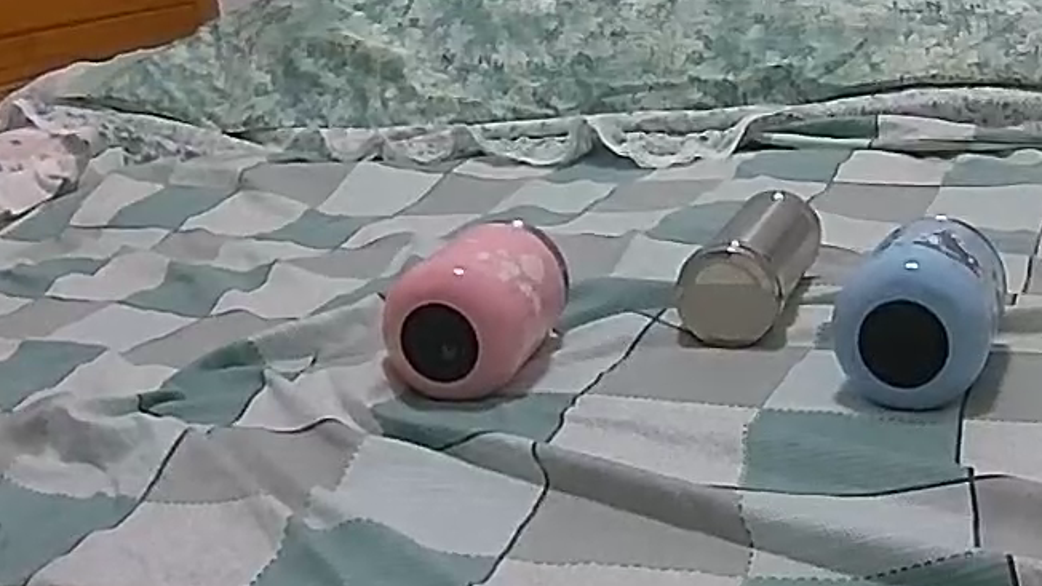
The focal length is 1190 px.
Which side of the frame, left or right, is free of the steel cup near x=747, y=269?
Left
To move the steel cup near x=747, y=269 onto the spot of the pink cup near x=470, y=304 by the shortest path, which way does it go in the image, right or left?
Left
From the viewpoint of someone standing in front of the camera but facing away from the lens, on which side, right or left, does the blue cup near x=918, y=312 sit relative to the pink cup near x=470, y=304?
Right
